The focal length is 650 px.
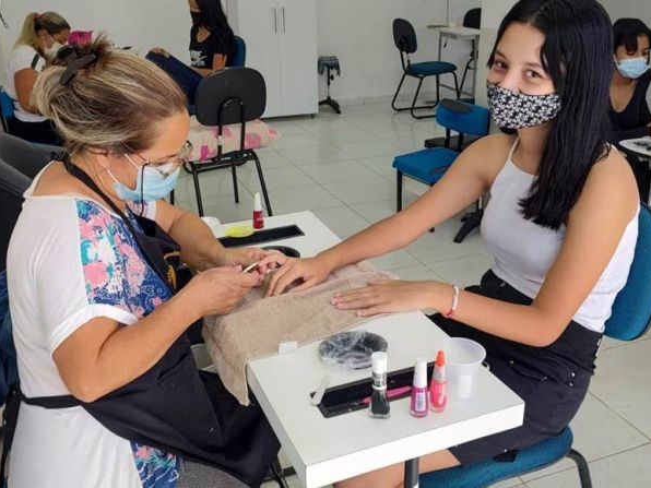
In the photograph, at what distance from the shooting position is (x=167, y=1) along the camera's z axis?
600 centimetres

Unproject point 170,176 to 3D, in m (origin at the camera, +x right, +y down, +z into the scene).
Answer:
(-0.30, -0.13, 1.25)

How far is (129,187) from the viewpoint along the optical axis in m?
1.20

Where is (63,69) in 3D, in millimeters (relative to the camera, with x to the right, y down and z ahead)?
(-462, -309, 1141)

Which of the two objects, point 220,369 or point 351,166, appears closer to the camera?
point 220,369

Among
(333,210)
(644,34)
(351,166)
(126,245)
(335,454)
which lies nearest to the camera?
(335,454)

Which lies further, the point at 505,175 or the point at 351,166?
the point at 351,166

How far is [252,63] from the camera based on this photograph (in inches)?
237

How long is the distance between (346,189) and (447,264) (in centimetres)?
131

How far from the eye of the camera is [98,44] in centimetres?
117

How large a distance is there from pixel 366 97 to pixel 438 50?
3.08 ft

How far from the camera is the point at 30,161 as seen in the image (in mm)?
2369

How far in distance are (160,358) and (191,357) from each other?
131mm

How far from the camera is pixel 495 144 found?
1588 millimetres

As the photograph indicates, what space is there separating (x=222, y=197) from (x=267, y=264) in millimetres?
2959

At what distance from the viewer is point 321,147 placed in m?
5.48

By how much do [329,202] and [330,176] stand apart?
57 centimetres

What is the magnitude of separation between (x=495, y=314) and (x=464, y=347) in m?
0.13

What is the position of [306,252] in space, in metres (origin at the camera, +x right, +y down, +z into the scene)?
(-0.05, 0.02, 1.66)

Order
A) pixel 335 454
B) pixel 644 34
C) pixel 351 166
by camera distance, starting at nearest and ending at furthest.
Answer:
pixel 335 454 → pixel 644 34 → pixel 351 166

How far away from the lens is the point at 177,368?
122 centimetres

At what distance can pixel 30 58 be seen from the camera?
3.75m

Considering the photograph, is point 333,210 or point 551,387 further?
point 333,210
